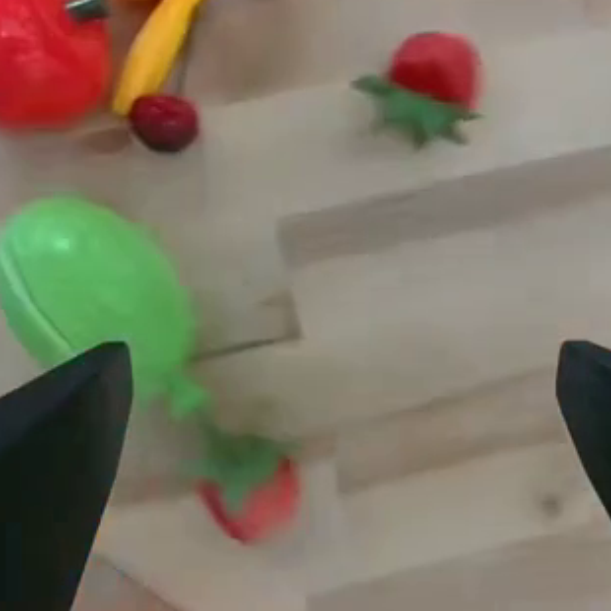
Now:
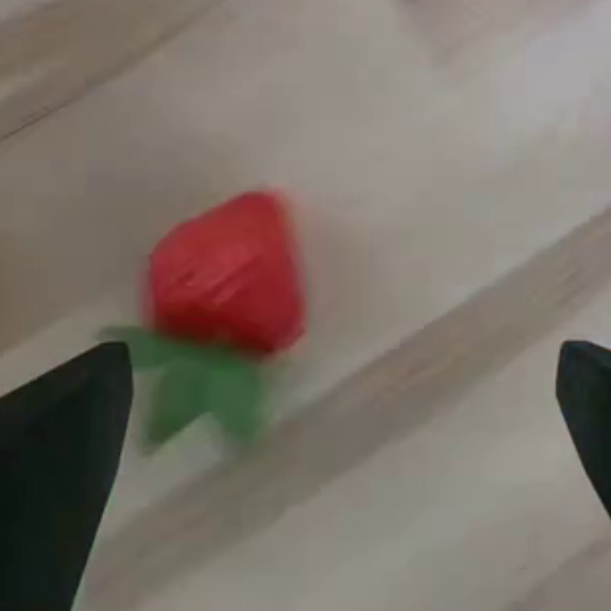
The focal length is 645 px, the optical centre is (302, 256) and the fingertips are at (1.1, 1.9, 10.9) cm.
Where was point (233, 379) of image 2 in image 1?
[430, 110]
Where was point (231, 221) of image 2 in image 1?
[441, 41]
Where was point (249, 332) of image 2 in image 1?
[440, 89]
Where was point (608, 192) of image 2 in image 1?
out of view
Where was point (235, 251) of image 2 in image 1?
[441, 52]
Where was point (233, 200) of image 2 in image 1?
[444, 33]
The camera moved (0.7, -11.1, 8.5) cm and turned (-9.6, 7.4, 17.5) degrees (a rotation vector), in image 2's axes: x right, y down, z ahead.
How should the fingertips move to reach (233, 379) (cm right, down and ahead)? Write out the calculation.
Same point in image 1: (430, 110)
Lens distortion: small
Corrected for the turn = (430, 110) rotated by (9.6, -7.4, -17.5) degrees = (282, -26)
Parallax in y = -26 - 379 = -405 px
Pixels from centre = -26 - 256 = -282 px
Depth = (focal length * move down - pixels from centre * move ahead) / parallax = (645 * (-11.1) - (-282) * 8.5) / (-405) = (-7159.5 - (-2397)) / (-405) = -4762.5 / (-405) = 11.8 cm
Right of the camera = (x - centre x) * depth / focal length = (233 - 302) * 11.8 / 645 = -1.3 cm
Down from the camera = (y - centre y) * depth / focal length = (379 - 256) * 11.8 / 645 = 2.3 cm
From the fingertips = (right, down, depth) - fingertips = (-1.3, 2.3, 11.8) - (1.1, 1.9, 10.9) = (-2.4, 0.4, 0.9) cm
If I closed now, would that point be between the fingertips? maybe
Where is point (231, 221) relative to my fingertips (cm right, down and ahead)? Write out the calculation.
Same point in image 1: (441, 41)
Lens distortion: small
Corrected for the turn = (441, 41) rotated by (9.6, -7.4, -17.5) degrees = (272, -104)
Parallax in y = -104 - 221 = -325 px
Pixels from centre = -104 - 256 = -360 px
Depth = (focal length * move down - pixels from centre * move ahead) / parallax = (645 * (-11.1) - (-360) * 8.5) / (-325) = (-7159.5 - (-3060)) / (-325) = -4099.5 / (-325) = 12.6 cm
Right of the camera = (x - centre x) * depth / focal length = (231 - 302) * 12.6 / 645 = -1.4 cm
Down from the camera = (y - centre y) * depth / focal length = (221 - 256) * 12.6 / 645 = -0.7 cm
From the fingertips = (right, down, depth) - fingertips = (-1.4, -0.7, 12.6) - (1.1, 1.9, 10.9) = (-2.5, -2.6, 1.7) cm
If I closed now, would that point be between the fingertips? no
